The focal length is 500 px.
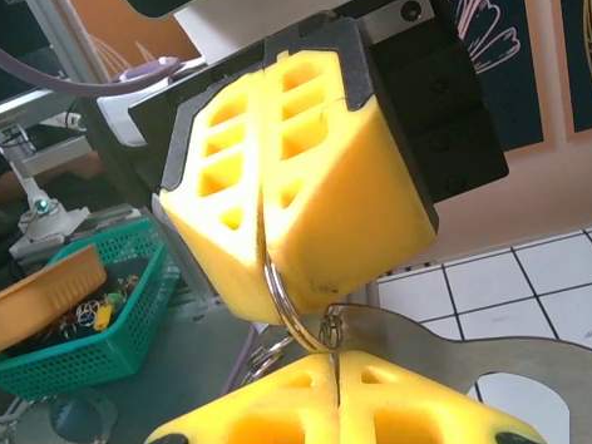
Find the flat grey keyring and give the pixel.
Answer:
(457, 361)

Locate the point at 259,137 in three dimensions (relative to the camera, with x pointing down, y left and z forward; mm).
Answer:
(-18, 8, 108)

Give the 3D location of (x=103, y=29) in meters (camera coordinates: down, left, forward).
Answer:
(-0.260, 0.259, 0.671)

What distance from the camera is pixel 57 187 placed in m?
1.370

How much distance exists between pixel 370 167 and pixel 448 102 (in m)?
0.069

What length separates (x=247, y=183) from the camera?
99mm

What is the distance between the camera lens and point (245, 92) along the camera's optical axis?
0.126 meters

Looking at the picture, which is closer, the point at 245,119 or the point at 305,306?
the point at 305,306

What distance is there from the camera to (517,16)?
0.606 m

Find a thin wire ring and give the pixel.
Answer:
(281, 307)

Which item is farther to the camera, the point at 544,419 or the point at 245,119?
the point at 544,419

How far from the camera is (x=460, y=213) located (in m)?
0.745

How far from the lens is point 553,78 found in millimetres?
640

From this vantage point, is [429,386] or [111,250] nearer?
[429,386]

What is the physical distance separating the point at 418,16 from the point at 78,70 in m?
0.645

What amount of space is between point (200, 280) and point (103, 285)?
0.154 meters

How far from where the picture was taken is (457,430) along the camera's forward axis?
0.065m

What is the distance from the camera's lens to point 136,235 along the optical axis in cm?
100.1

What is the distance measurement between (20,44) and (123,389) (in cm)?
54.8
